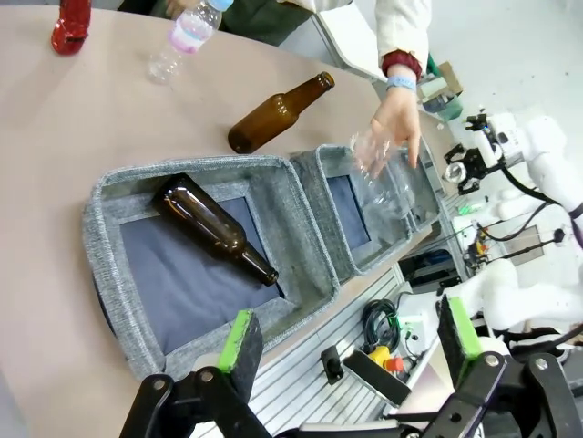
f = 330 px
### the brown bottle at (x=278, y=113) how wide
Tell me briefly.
Measured across, the brown bottle at (x=278, y=113) comes to 5.1 cm.

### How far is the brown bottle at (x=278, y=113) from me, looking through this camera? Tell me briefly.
The depth of the brown bottle at (x=278, y=113) is 44.5 cm.

